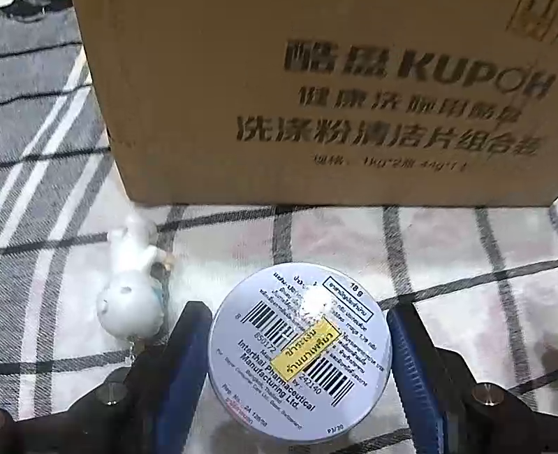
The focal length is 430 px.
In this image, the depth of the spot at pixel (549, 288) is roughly 18.5 centimetres.
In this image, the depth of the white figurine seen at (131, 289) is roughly 14.8 centimetres.
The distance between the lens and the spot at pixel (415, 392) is 8.5 centimetres.
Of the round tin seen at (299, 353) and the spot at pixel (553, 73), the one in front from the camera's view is the round tin seen at (299, 353).
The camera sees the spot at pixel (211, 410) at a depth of 15.2 centimetres.
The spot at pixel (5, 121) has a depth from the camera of 22.3 centimetres.
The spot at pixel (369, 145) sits 16.3 centimetres from the camera.
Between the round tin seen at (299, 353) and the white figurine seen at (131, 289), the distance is 7.3 centimetres.
